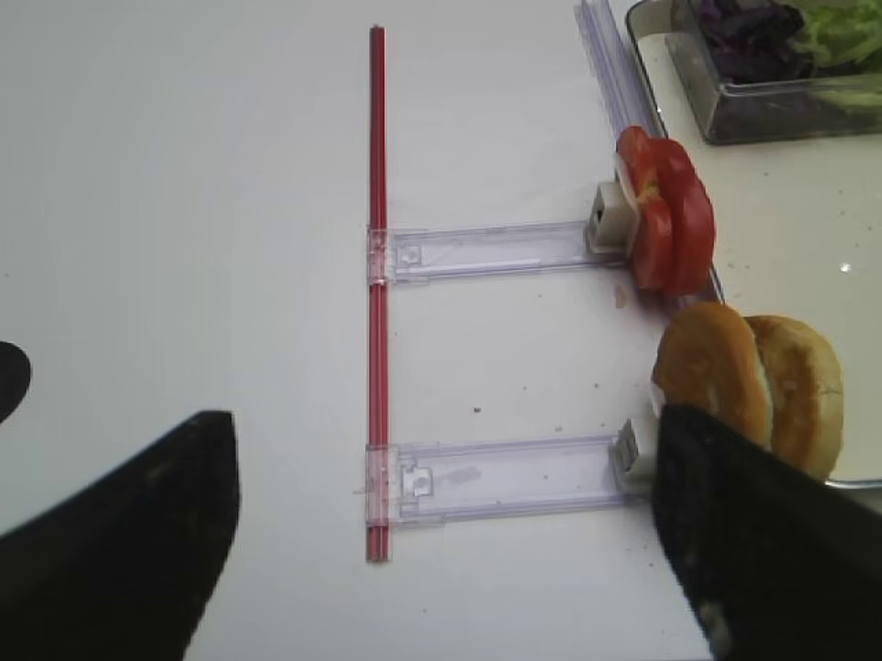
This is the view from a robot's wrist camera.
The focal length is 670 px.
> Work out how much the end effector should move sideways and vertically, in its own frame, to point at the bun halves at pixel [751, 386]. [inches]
Move the gripper 5 inches right and 2 inches down.
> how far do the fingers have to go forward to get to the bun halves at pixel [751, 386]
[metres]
0.12 metres in the pointing direction.
